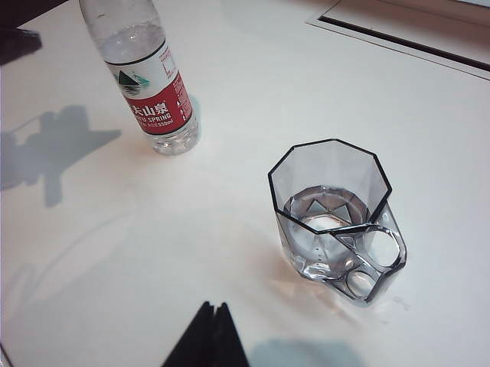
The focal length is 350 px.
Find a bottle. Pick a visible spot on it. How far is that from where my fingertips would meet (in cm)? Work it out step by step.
Where the fingertips would meet: pixel (216, 317), depth: about 9.6 cm
Bottle: pixel (125, 27), depth: about 27.9 cm
Forward = object depth - fingertip depth = 27.9 - 9.6 = 18.3 cm
Right of the fingertips: about -9.0 cm
Down from the fingertips: about -16.1 cm
Distance = sqrt(forward^2 + right^2 + down^2) = sqrt(18.3^2 + (-9.0)^2 + (-16.1)^2) = 26.0 cm
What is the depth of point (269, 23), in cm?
56.3
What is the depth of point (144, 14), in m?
0.280
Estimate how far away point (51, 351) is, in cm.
29.3
